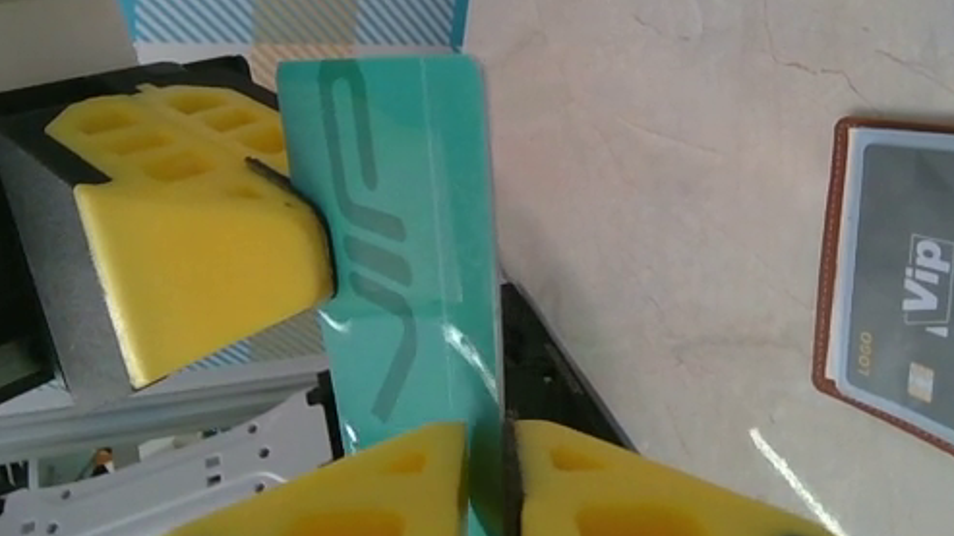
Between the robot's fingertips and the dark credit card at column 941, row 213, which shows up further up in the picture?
In the picture, the dark credit card at column 941, row 213 appears further up.
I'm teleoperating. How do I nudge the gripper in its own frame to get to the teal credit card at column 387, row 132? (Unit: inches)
The TCP reaches the teal credit card at column 387, row 132 after a tool-frame translation of 0.5 in to the left, 1.3 in up and 0.9 in forward.
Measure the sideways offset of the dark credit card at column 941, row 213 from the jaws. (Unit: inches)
The left/right displacement of the dark credit card at column 941, row 213 relative to the tool tip is 5.6 in to the right.
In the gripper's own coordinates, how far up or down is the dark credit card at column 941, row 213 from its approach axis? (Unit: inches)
The gripper's vertical error to the dark credit card at column 941, row 213, expressed in its own frame, is 1.6 in down.
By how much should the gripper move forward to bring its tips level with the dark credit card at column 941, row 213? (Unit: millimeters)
Only counting the approach direction, the dark credit card at column 941, row 213 is forward of the fingertip plane by 137 mm.
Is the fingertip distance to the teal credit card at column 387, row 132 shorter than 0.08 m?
Yes.
